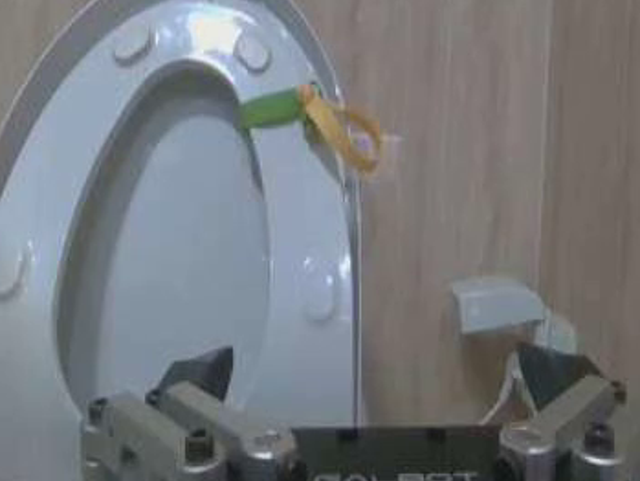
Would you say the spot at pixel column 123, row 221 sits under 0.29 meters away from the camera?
no
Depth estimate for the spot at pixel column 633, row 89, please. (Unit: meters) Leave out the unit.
0.673
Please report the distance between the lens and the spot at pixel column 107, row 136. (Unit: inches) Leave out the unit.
24.1
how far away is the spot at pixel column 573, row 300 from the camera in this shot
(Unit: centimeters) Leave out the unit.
81.7
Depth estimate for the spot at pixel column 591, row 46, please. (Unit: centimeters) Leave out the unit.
79.6
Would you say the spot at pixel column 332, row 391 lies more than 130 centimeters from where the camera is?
no
